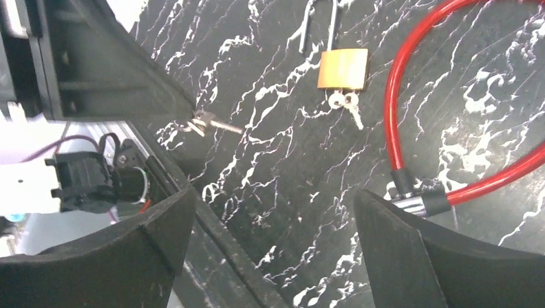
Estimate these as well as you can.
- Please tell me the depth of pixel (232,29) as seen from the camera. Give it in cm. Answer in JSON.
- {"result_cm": 45.5}
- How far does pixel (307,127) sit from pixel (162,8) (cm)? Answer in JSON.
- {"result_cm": 38.1}
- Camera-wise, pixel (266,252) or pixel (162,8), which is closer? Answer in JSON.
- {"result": "pixel (266,252)"}
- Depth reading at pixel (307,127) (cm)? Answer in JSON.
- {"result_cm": 37.8}
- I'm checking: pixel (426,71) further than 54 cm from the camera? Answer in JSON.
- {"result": false}
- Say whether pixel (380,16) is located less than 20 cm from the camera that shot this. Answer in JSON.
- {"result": false}
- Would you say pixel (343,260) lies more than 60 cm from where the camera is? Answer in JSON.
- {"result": false}
